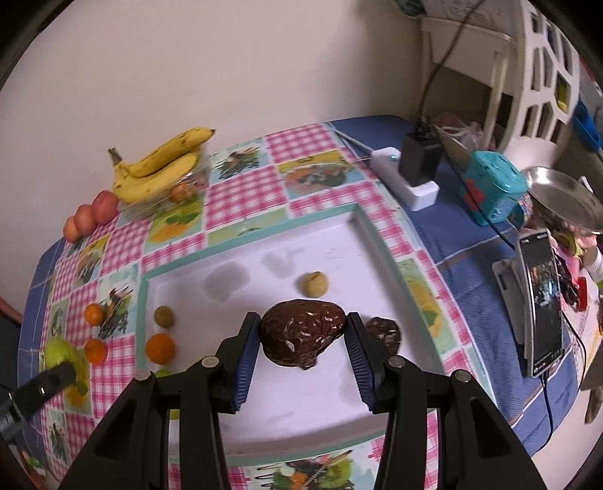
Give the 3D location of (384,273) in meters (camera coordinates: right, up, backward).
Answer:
(0.087, -0.015, -0.230)

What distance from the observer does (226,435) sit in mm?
167

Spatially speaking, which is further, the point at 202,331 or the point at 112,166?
the point at 112,166

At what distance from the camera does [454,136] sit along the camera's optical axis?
1.167 ft

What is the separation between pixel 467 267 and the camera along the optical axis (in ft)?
0.72

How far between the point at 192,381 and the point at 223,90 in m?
0.48

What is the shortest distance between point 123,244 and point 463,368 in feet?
1.73

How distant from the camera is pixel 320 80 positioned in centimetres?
36.9

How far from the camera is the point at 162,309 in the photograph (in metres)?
0.23

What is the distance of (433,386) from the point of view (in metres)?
0.06

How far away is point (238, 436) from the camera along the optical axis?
166 millimetres

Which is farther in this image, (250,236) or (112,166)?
(112,166)

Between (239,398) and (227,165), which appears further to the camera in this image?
(227,165)

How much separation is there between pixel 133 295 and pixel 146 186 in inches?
6.99

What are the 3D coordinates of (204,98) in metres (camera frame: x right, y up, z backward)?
(-0.189, 0.317, -0.345)

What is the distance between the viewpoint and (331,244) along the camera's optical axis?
0.861 feet

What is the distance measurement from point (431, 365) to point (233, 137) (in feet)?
1.67

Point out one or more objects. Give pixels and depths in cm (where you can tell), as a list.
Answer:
- dark brown date [302, 335]: 10.4 cm
- stand [510, 301]
- orange [161, 347]: 19.5 cm
- tray [264, 241]: 26.6 cm
- metal bowl [562, 195]
- small greenish fruit [164, 316]: 22.4 cm
